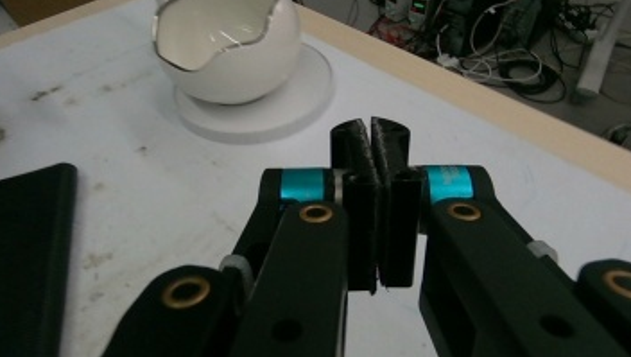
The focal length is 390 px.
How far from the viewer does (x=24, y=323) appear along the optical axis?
0.819ft

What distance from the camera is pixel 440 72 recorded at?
1.412ft

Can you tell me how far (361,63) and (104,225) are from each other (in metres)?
0.304

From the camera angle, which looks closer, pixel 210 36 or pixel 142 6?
pixel 210 36

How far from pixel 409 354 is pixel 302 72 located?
29.0 cm

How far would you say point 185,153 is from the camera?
0.363 meters

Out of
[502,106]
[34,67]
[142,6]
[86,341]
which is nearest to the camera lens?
[86,341]

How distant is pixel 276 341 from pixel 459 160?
31.3cm

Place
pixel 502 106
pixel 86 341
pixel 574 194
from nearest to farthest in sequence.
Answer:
pixel 86 341, pixel 574 194, pixel 502 106

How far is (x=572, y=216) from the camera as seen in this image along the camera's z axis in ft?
0.932

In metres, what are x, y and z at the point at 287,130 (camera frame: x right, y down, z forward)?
(-0.025, -0.045, 0.365)

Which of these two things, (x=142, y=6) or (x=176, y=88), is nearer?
(x=176, y=88)

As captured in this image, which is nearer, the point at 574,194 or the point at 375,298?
the point at 375,298

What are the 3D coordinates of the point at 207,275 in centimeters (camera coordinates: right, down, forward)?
(-1.7, 1.5, 6.3)

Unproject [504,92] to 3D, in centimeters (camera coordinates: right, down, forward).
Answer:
(67.1, -30.6, 134.1)

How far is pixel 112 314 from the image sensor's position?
26.7 cm

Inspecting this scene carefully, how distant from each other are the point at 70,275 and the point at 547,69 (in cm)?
159.5

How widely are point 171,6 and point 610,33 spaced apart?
1.640m

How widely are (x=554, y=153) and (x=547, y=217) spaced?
0.080 metres

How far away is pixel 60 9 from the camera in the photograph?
1.693 meters

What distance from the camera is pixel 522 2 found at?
4.583 feet

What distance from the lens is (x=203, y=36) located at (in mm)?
395

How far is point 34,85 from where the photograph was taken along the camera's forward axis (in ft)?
1.483
